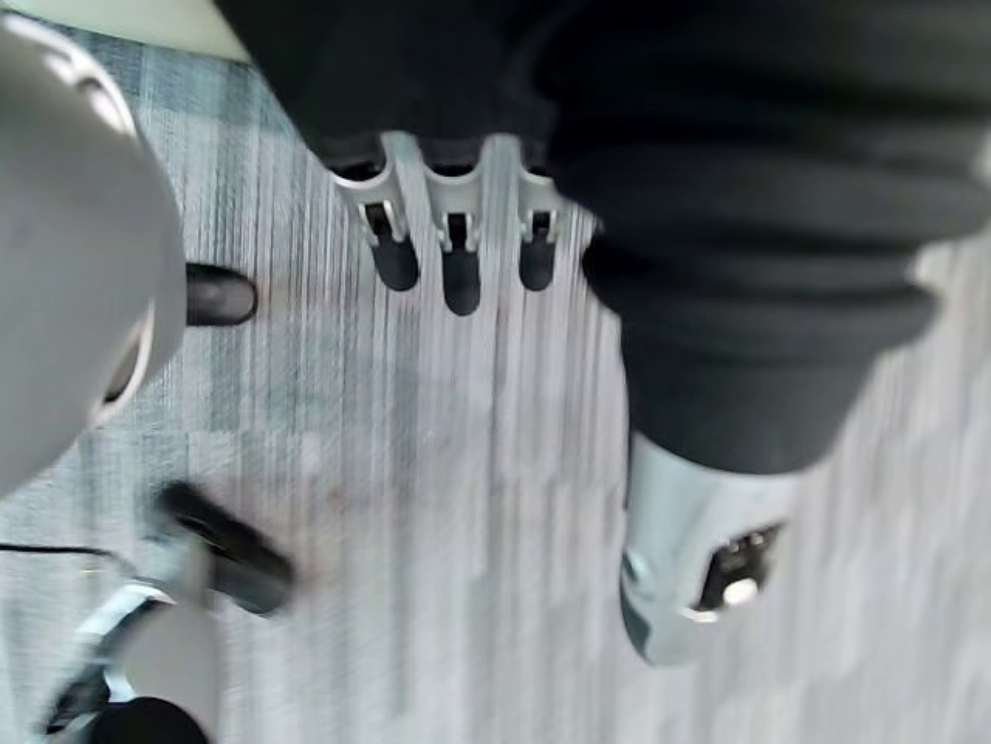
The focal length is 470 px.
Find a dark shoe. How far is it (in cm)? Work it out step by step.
Location: (222, 295)
Edges: (221, 267), (221, 324)
Span in the image = 324 - 267 = 57 px
Real span: about 6.3 cm
Depth = focal length * real span / span in the image = 470 * 6.3 / 57 = 51.9 cm
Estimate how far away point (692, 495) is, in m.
0.124
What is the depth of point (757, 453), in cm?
11.2
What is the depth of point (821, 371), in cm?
9.6
